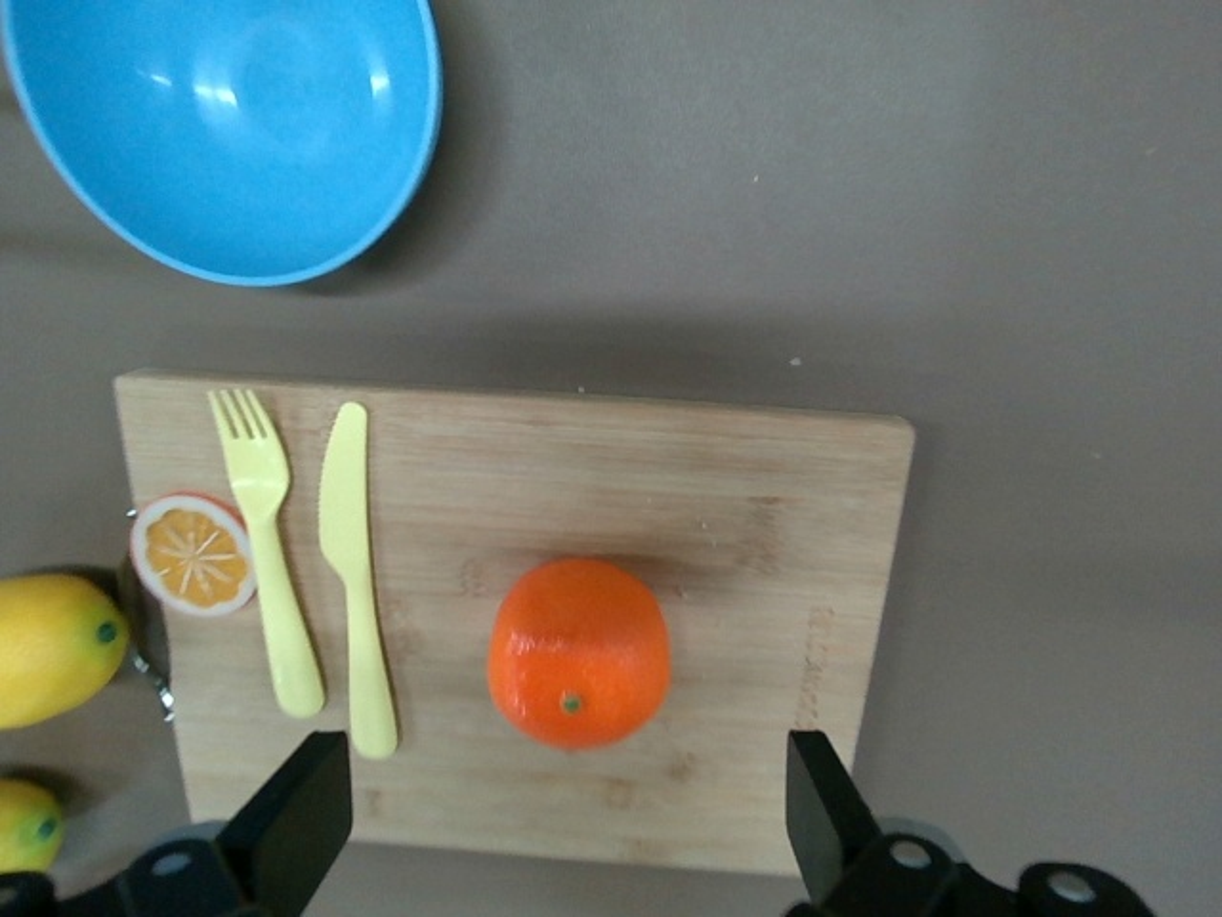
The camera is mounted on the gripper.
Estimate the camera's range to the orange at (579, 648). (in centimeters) Somewhere near 27.5 cm.
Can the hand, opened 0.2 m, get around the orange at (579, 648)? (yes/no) Yes.
